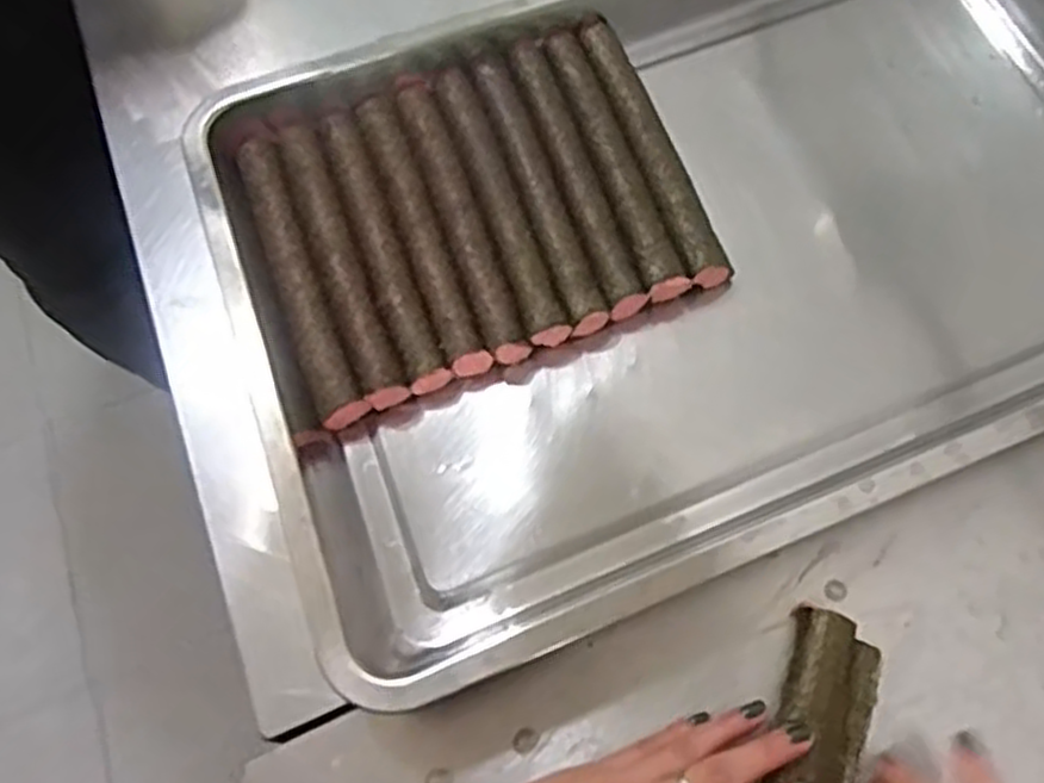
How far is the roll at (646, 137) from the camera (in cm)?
58.1
